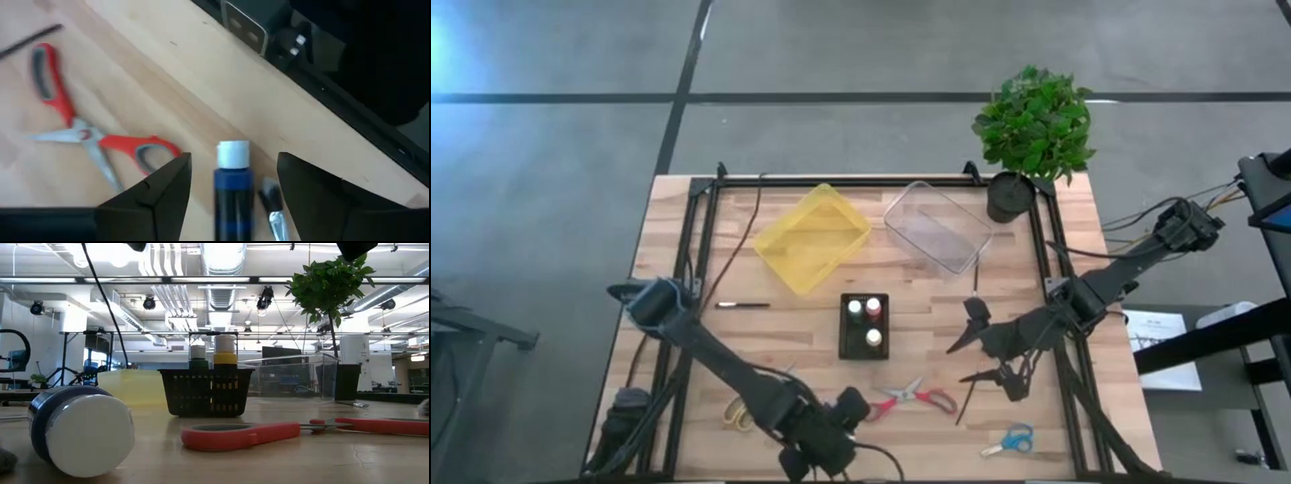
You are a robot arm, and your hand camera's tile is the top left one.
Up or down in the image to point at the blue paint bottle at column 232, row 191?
Down

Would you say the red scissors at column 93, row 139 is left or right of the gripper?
Left

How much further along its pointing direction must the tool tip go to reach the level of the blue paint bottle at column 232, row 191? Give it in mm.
41 millimeters

